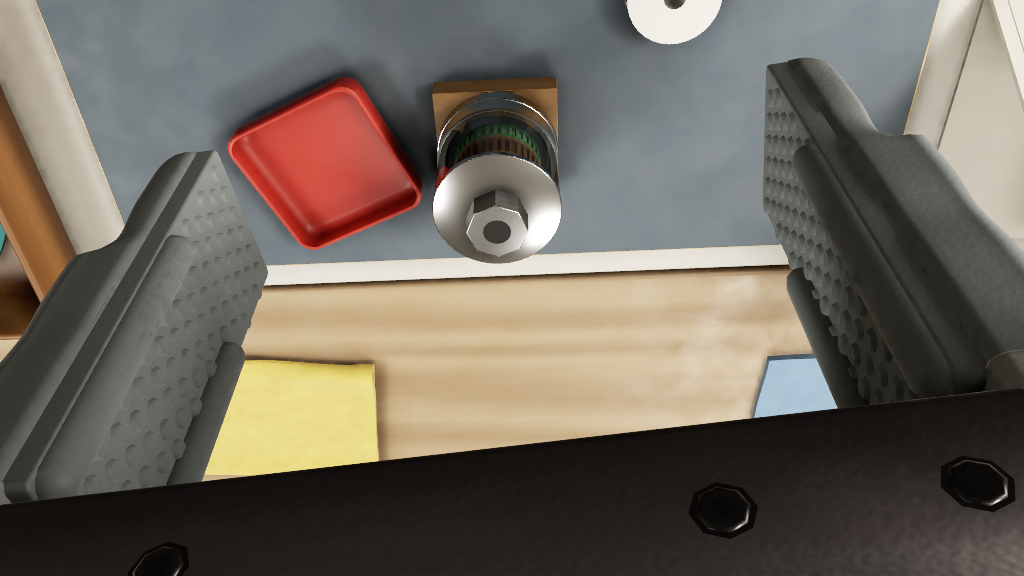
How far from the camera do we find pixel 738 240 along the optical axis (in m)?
0.629

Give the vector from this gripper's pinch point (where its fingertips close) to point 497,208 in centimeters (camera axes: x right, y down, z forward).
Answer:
(-0.5, -2.4, 31.8)

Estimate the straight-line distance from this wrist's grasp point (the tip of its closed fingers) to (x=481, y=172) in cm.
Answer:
32.9

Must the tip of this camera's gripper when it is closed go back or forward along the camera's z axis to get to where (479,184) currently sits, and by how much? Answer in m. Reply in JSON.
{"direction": "forward", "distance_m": 0.329}

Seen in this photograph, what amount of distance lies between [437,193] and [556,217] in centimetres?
7.2

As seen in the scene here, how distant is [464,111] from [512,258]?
9.8 centimetres

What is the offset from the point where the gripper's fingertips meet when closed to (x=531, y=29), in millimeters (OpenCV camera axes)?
(15, -142, 376)

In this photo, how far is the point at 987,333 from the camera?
0.083 meters

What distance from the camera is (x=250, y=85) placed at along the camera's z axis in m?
0.549

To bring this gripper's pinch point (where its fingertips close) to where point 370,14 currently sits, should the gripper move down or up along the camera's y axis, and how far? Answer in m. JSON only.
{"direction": "up", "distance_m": 0.150}

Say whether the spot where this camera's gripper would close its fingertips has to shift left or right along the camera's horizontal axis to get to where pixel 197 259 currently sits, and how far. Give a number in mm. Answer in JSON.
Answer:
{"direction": "left", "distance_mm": 48}

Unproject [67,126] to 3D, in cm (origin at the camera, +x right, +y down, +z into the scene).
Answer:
(-30.5, -11.1, 57.6)

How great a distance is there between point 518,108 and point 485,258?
0.315ft

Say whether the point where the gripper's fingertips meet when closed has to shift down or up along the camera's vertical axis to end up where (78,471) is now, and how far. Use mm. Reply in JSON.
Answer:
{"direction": "down", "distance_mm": 41}

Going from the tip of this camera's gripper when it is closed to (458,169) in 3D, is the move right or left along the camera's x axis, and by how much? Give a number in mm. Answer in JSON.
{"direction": "left", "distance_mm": 28}

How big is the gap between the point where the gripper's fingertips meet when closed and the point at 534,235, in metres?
0.352

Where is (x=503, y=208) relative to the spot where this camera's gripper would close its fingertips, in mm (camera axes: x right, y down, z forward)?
(-2, -24, 318)

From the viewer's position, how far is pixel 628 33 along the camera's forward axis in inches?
20.87

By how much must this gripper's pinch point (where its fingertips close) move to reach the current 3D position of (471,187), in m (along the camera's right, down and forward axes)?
(-0.020, -0.038, 0.330)

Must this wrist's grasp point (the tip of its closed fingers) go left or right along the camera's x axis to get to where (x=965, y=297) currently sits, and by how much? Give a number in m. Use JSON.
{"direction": "right", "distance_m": 0.050}
